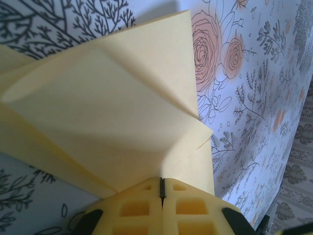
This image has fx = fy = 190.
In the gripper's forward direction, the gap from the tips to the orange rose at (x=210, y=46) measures 3.9cm.
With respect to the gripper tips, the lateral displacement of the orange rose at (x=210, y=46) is 2.6cm to the right.
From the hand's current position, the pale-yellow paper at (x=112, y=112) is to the left.
